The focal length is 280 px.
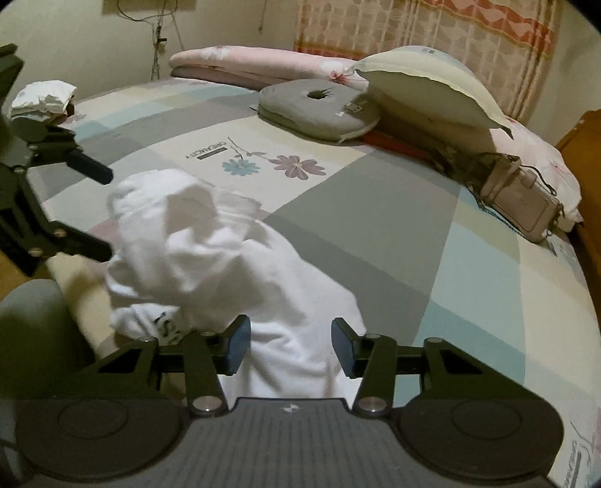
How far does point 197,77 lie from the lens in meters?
1.106

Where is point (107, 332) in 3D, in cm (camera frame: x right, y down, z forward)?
(-18.1, 7.4, 22.7)

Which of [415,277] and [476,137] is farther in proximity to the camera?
[476,137]

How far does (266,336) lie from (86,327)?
20.8cm

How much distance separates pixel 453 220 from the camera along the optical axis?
0.477 metres

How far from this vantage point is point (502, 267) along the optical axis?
15.59 inches

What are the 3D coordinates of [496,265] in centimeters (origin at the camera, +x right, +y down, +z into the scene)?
(36.0, 1.4, 39.6)

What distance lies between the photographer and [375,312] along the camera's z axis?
0.962 ft

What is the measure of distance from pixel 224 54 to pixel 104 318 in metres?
1.204

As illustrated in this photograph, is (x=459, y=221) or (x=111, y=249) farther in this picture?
(x=459, y=221)

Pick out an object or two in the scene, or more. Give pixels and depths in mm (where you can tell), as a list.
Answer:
- grey ring cushion [319, 109]
- cream pillow [428, 86]: 520 mm

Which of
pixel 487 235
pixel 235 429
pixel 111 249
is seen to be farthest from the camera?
pixel 487 235

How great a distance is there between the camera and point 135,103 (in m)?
0.771

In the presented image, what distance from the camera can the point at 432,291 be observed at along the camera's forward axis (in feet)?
1.076

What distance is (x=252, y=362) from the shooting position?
15.5 centimetres

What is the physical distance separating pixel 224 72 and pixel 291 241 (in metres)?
1.084

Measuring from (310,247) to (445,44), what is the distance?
7.927 feet

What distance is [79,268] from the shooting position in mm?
272
